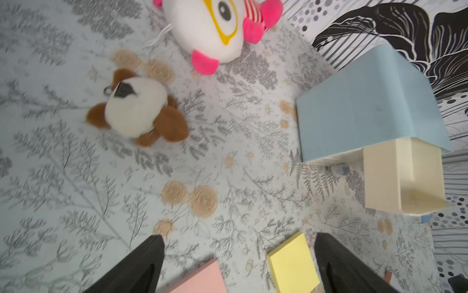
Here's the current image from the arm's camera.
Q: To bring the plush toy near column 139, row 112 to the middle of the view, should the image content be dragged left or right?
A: right
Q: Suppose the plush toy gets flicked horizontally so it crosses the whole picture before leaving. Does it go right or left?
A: right
